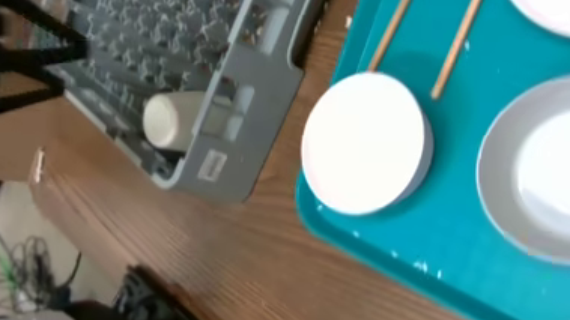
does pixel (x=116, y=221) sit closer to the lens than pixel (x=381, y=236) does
No
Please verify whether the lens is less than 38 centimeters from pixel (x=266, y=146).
No
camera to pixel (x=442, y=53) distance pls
I'd estimate 43.4 centimeters.
